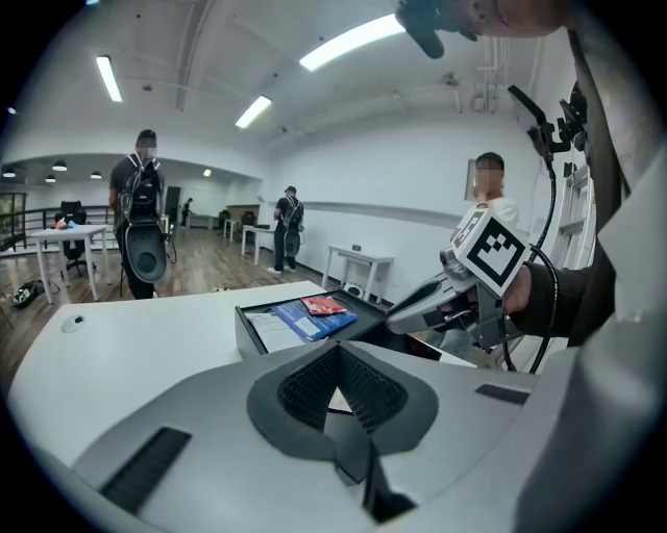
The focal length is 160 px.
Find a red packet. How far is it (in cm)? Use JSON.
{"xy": [318, 306], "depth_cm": 26.9}
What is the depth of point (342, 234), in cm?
270.8
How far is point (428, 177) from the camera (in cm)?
173.3
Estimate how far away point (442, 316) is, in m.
0.16
